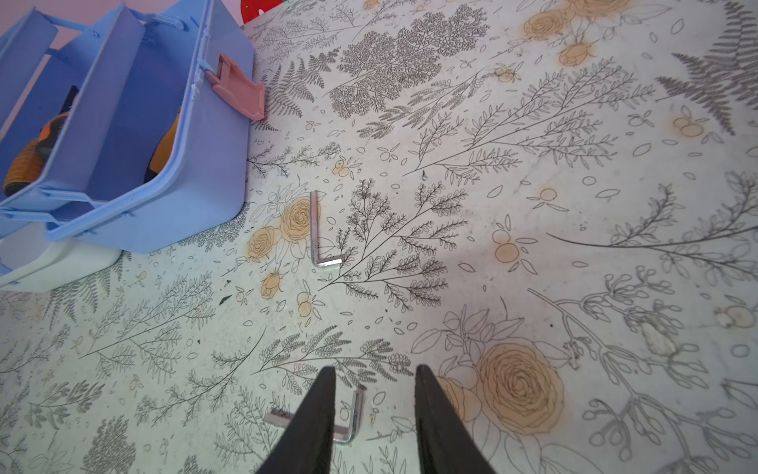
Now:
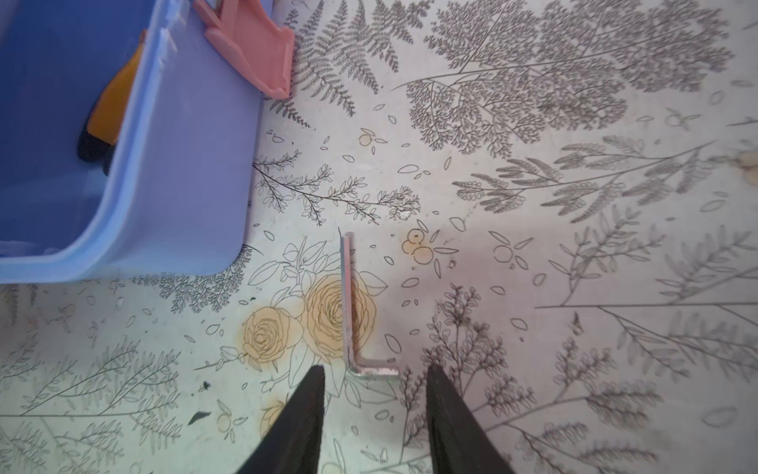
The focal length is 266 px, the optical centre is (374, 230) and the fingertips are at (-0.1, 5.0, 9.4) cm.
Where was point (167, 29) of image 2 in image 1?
[194, 84]
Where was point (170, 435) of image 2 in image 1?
[209, 316]
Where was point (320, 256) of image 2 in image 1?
[288, 192]
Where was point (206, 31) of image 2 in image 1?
[213, 86]
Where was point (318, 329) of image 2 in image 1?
[290, 229]
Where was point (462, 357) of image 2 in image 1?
[368, 213]
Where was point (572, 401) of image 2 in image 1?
[424, 212]
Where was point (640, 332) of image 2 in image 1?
[454, 168]
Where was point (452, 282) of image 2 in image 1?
[359, 179]
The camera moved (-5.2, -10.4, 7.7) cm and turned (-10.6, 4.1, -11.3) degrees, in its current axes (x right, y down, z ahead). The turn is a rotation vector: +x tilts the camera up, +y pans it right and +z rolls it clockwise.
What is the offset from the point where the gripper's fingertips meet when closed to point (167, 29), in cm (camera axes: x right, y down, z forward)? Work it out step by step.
Same point in image 1: (194, 84)
Lens distortion: small, but non-square pixels can throw off triangulation
Depth ≈ 10.4 cm
Right of the camera ≈ -8.1 cm
Down from the camera ≈ -7.4 cm
Offset = (right, down, depth) - fingertips = (-8.1, -7.4, 10.4) - (-0.1, 5.0, 9.4) = (-8.0, -12.4, 1.0) cm
Would closing now pinch that exact spot? no
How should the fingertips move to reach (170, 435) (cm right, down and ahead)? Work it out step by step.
Same point in image 1: (209, 316)
Lens distortion: small
With the camera's turn undone = (209, 316) rotated by (10.6, -4.1, 11.3) degrees = (178, 231)
Disparity in y = 231 - 435 = -204 px
Pixels from centre = 231 - 230 = 1 px
Depth = (focal length · move down - pixels from centre · move ahead) / disparity = (266 · (-10.4) - 1 · 7.7) / (-204) = (-2766.4 - 7.7) / (-204) = -2774.1 / (-204) = 13.6 cm
Right of the camera ≈ -10.4 cm
Down from the camera ≈ 9.9 cm
Offset = (right, down, depth) - fingertips = (-10.4, 9.9, 13.6) - (-0.1, 5.0, 9.4) = (-10.3, 4.9, 4.2) cm
Would closing now pinch that exact spot? no
